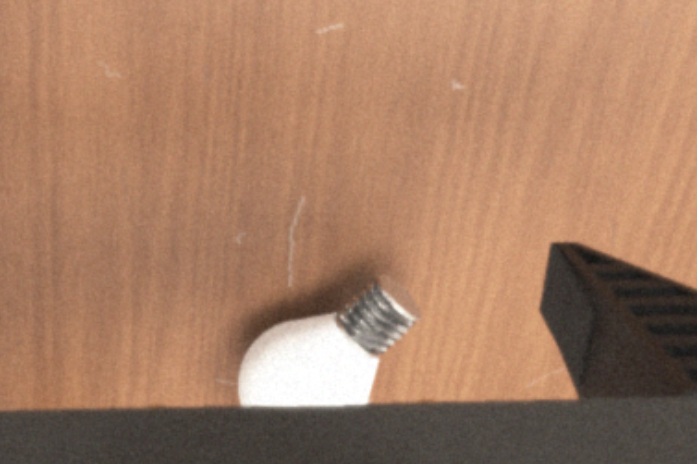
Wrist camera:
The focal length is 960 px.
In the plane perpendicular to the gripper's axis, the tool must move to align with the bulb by 0.018 m right and 0.054 m down.
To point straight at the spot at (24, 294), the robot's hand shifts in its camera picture down.
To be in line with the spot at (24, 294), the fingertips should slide 0.065 m left.
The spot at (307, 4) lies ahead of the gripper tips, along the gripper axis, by 0.077 m.
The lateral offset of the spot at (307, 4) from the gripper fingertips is 0.012 m right.
